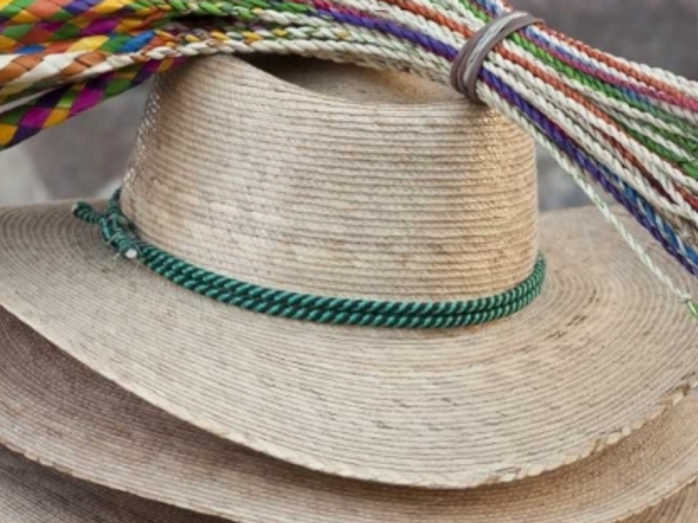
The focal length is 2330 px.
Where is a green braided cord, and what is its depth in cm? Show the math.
Pixel: (306, 305)
Edge pixels: (74, 214), (532, 301)
Span in the image = sqrt((532 - 74)**2 + (301 - 214)**2) = 466 px
Real span ~ 19.8 cm
Distance from the camera = focal length * real span / span in the image = 2330 * 19.8 / 466 = 99.0 cm
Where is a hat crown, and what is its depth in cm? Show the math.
Pixel: (335, 182)
Edge pixels: (137, 148), (537, 216)
Span in the image = sqrt((537 - 137)**2 + (216 - 148)**2) = 406 px
Real span ~ 17.2 cm
Distance from the camera = focal length * real span / span in the image = 2330 * 17.2 / 406 = 98.7 cm
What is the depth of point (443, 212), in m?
0.99
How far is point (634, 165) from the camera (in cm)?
94.6
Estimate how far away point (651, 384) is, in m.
0.99
